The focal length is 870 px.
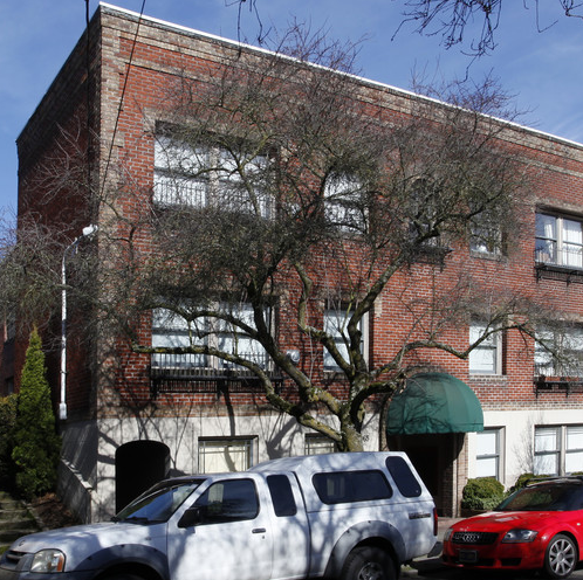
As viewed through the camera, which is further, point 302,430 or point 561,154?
point 561,154

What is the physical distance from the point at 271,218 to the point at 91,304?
3.16 metres

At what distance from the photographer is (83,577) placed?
8682 millimetres

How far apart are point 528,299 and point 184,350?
710 cm

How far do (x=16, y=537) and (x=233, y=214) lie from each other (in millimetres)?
6994

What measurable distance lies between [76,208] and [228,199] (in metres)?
4.50

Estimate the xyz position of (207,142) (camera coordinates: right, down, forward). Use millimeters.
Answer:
(-1298, -2297, 13417)

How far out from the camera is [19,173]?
22.0 m

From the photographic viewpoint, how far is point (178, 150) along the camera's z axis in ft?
47.8

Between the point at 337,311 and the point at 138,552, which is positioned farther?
the point at 337,311

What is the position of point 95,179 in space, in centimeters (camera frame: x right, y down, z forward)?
(-334, -189, 1479)

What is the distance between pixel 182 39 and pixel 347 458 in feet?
30.8

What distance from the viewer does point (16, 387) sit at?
67.8ft

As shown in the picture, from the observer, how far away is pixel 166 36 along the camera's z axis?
54.2ft

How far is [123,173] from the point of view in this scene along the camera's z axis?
14852 mm

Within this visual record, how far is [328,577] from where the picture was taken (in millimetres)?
10364

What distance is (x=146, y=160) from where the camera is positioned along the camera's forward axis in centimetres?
1611

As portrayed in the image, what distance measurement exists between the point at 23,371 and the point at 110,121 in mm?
5486

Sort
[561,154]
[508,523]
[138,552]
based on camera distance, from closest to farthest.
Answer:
[138,552] < [508,523] < [561,154]

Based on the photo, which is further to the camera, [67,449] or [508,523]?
[67,449]

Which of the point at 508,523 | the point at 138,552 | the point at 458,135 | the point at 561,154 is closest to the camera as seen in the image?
the point at 138,552

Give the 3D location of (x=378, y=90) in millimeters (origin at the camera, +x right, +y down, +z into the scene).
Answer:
(1950, -4462, 19262)

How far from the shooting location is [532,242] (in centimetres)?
2221
